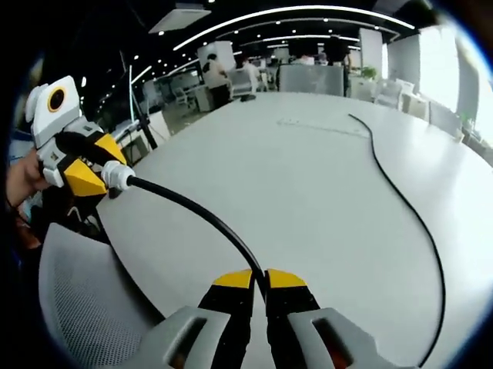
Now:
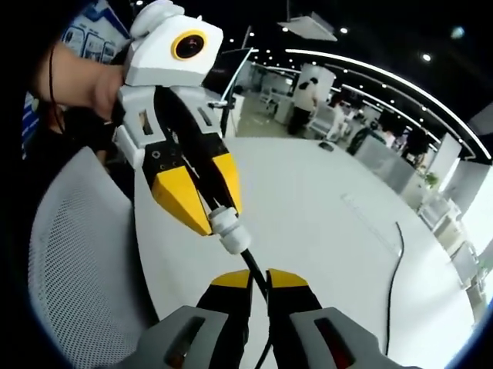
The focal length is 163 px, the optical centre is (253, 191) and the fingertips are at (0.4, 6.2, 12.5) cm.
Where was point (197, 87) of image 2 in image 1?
[78, 117]
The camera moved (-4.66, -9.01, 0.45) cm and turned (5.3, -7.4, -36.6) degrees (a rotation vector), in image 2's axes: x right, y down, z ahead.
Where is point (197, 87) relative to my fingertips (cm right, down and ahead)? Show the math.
Match in image 1: (78, 117)
Lens distortion: too large to triangulate
Depth by eye ≈ 13.6 cm
Right of the camera ≈ -5.8 cm
Down from the camera ≈ -10.8 cm
From the fingertips = (right, down, depth) - fingertips = (-5.8, -10.8, 13.6) - (0.4, 6.2, 12.5) = (-6.2, -17.0, 1.1) cm
If I closed now, would that point be between the fingertips? no
